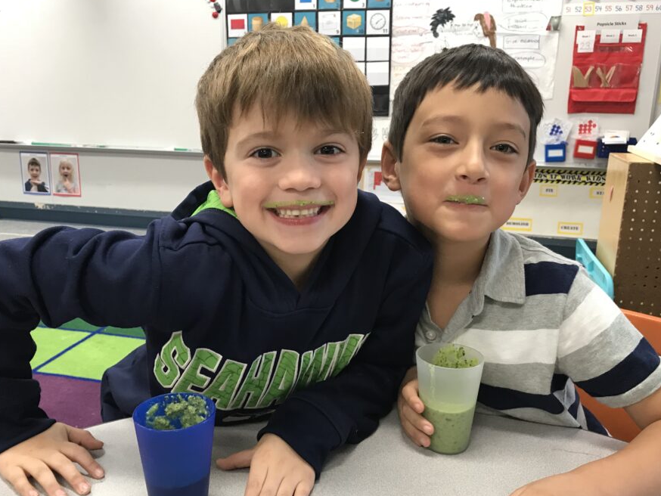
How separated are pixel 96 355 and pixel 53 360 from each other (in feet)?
0.46

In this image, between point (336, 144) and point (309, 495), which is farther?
point (336, 144)

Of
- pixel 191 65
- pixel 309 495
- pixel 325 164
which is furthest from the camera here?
pixel 191 65

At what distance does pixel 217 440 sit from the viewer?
2.34ft

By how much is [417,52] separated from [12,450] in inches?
102

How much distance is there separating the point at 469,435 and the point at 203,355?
0.34m

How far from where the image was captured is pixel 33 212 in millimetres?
3636

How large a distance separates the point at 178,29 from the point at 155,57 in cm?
20

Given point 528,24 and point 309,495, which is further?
point 528,24

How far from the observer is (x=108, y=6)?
125 inches

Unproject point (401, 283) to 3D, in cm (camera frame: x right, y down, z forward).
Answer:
(10, 5, 80)

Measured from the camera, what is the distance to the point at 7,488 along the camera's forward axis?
1.96ft

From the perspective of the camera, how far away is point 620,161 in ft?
5.47

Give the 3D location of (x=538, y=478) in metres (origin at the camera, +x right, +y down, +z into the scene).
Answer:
(0.23, 0.25, 0.65)

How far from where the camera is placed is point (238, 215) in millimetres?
740

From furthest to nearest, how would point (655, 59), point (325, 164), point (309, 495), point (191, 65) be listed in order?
1. point (191, 65)
2. point (655, 59)
3. point (325, 164)
4. point (309, 495)

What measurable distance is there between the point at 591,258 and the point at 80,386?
64.4 inches

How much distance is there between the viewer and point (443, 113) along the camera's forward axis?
2.66ft

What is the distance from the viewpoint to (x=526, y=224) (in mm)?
2911

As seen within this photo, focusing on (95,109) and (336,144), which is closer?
(336,144)

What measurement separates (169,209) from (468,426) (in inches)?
115

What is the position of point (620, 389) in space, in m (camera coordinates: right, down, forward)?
(0.36, 0.18, 0.74)

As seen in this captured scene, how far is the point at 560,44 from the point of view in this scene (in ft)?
8.81
